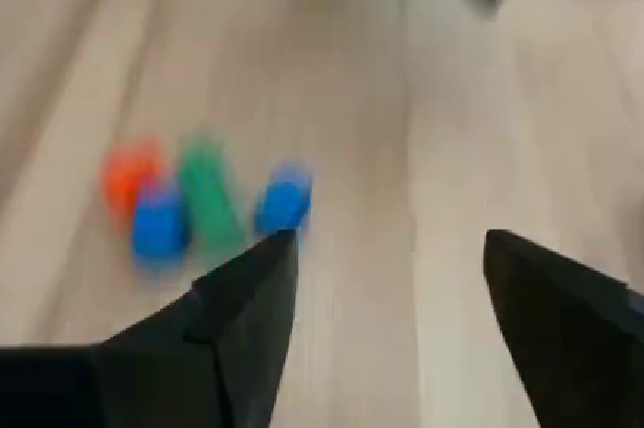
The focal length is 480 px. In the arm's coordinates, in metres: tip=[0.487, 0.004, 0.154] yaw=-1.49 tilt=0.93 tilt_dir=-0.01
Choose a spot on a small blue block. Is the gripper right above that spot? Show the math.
Small blue block: at (283, 205)
Where the gripper would land: (330, 364)
Error right in the picture ≈ -0.030 m
Error up in the picture ≈ 0.082 m
Picture right, in the arm's axes = (cos(yaw), sin(yaw)) = (cos(-1.49), sin(-1.49)) = (0.081, -0.997)
Picture up, in the arm's axes = (-sin(yaw), cos(yaw)) = (0.997, 0.081)
Move = error right × picture right + error up × picture up = -0.030 × (0.081, -0.997) + 0.082 × (0.997, 0.081) = (0.079, 0.037) m
Target = tip + move = (0.487, 0.004) + (0.079, 0.037) = (0.566, 0.041) m
Length of the move = √(0.079² + 0.037²) = 0.087 m
Lined up (within 0.02 m)? 0.087 ≥ 0.02, so no
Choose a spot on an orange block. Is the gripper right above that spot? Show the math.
Orange block: at (134, 169)
Where the gripper would land: (330, 364)
Error right in the picture ≈ -0.116 m
Error up in the picture ≈ 0.100 m
Picture right, in the arm's axes = (cos(yaw), sin(yaw)) = (cos(-1.49), sin(-1.49)) = (0.081, -0.997)
Picture up, in the arm's axes = (-sin(yaw), cos(yaw)) = (0.997, 0.081)
Move = error right × picture right + error up × picture up = -0.116 × (0.081, -0.997) + 0.100 × (0.997, 0.081) = (0.090, 0.124) m
Target = tip + move = (0.487, 0.004) + (0.090, 0.124) = (0.577, 0.128) m
Length of the move = √(0.090² + 0.124²) = 0.153 m
Lined up (within 0.02 m)? 0.153 ≥ 0.02, so no
